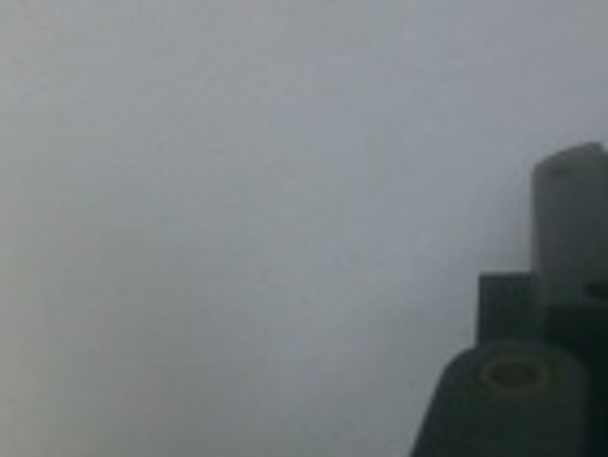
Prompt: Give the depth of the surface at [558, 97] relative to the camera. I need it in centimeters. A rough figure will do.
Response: About 11 centimeters

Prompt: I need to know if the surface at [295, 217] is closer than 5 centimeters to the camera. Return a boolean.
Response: False

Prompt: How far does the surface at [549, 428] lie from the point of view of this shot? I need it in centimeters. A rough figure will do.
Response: About 6 centimeters

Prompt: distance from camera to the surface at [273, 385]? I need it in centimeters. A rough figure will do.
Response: About 12 centimeters

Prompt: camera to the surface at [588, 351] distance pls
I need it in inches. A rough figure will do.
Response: About 3 inches

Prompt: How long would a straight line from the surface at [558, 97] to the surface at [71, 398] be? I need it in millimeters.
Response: About 71 millimeters

